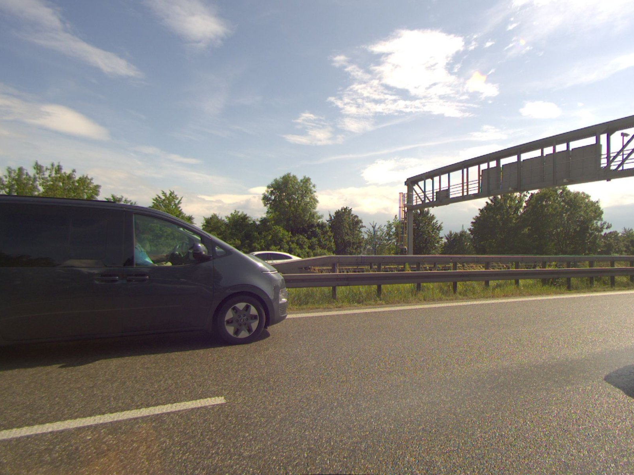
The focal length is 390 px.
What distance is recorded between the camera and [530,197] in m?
48.0

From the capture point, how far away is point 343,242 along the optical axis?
169 ft

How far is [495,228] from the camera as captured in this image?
46.7 m

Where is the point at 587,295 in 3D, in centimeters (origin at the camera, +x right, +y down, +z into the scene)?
(779, 160, 1083)

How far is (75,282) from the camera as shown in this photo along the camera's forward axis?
492cm

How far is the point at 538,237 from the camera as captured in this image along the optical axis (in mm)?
47220

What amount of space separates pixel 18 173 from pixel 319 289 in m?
30.6

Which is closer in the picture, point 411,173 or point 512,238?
point 411,173

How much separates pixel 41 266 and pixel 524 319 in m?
7.89

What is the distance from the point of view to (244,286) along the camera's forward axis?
227 inches

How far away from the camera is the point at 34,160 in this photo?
29898mm

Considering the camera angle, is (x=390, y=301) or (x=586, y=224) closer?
(x=390, y=301)

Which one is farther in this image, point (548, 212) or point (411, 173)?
point (548, 212)

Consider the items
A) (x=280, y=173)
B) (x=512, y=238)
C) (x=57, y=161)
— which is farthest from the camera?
(x=512, y=238)

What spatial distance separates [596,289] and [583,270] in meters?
1.38

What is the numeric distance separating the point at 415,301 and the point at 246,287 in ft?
17.2

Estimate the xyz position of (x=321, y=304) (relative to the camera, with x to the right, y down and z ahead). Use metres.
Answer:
(0.11, 1.48, 9.00)

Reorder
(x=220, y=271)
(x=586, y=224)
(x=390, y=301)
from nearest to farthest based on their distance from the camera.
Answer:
(x=220, y=271)
(x=390, y=301)
(x=586, y=224)

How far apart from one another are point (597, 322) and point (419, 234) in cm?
4299

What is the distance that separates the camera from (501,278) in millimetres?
12495

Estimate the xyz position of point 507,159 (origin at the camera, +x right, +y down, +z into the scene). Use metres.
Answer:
(13.45, -5.27, 26.90)

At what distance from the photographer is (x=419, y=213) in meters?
52.0

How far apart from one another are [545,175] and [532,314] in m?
20.0
